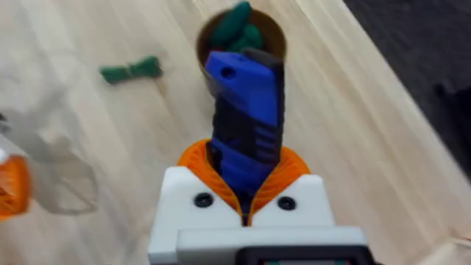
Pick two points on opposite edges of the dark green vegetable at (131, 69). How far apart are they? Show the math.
Physical span ≈ 9.6 cm
Opposite edges: (102, 75), (160, 65)
Apparent span = √((160 − 102)² + (75 − 65)²) = 59 px
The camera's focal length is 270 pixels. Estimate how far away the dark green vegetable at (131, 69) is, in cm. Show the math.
Distance = focal length × physical span / apparent span = 270 × 9.6 / 59 = 43.9 cm
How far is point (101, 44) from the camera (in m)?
0.488
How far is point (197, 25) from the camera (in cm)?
51.5
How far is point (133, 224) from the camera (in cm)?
42.4
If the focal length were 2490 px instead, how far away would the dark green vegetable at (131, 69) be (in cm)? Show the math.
Distance = focal length × physical span / apparent span = 2490 × 9.6 / 59 = 405.2 cm
